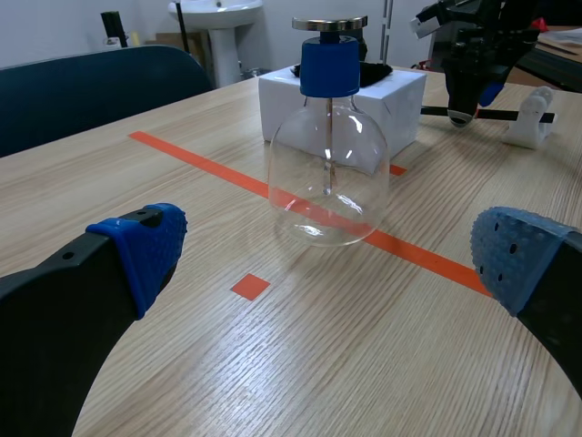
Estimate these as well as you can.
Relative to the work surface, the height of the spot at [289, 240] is 0.0in.
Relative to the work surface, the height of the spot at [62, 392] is 4.4in.
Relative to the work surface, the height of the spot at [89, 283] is 4.9in.
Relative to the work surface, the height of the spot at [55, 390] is 4.5in.
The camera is 7.1in above the work surface.
